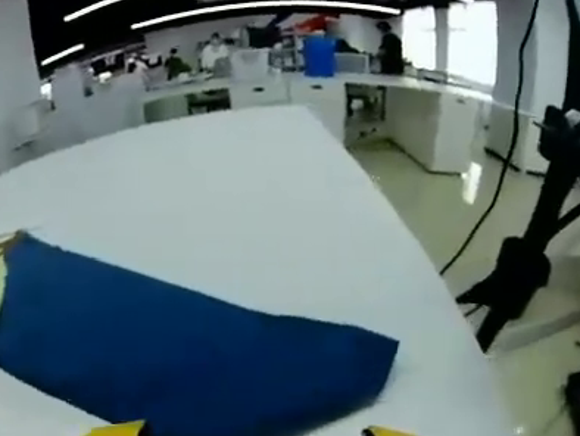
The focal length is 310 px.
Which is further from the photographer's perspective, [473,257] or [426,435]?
[473,257]

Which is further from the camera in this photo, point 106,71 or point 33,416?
point 106,71

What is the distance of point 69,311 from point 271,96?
6.897 feet

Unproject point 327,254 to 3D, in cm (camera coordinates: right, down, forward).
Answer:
(3.1, 2.9, 25.9)

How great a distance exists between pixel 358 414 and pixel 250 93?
2.173 meters

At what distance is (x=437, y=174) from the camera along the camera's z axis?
2.557 m

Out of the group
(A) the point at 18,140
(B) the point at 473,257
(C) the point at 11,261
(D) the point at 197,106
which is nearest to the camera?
(C) the point at 11,261

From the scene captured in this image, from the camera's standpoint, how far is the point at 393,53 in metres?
3.864

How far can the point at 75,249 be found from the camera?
11.31 inches

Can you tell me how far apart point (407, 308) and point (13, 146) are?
319.1cm

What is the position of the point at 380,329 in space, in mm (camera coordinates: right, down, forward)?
(60, 69, 186)

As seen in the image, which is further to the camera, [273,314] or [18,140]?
[18,140]

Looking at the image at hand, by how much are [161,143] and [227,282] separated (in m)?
0.533

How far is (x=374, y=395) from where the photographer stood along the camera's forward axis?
0.467 ft

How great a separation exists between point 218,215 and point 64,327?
19.0 cm

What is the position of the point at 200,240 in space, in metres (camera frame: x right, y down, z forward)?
(-0.083, 0.020, 0.285)

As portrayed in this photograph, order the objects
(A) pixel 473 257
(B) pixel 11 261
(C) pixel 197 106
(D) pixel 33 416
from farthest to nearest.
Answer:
(C) pixel 197 106, (A) pixel 473 257, (B) pixel 11 261, (D) pixel 33 416

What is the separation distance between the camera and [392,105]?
3.061 m

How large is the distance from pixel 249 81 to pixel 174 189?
6.229ft

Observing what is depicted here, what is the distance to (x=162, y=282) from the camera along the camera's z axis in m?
0.228

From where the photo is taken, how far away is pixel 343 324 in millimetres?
177

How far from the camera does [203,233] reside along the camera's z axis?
29.7 centimetres

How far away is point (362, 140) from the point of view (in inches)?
133.56
